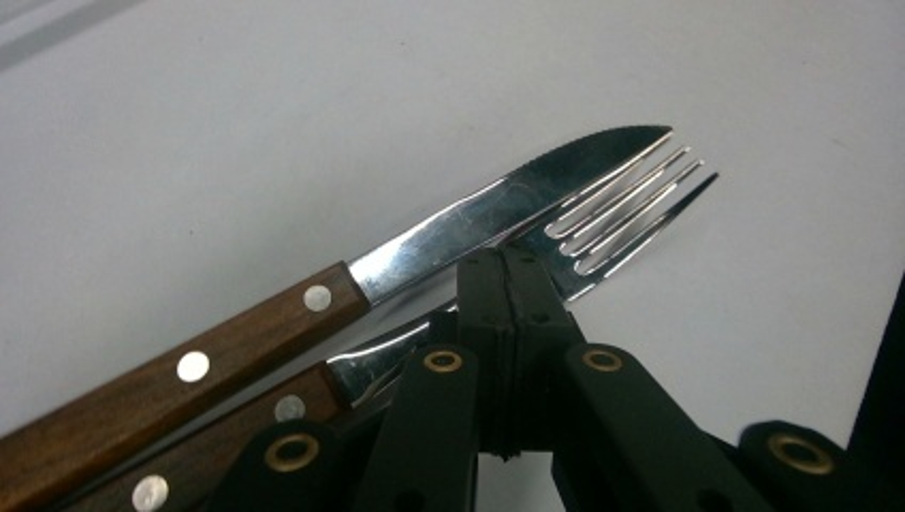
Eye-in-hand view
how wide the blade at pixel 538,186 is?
Best guess: 1.1 cm.
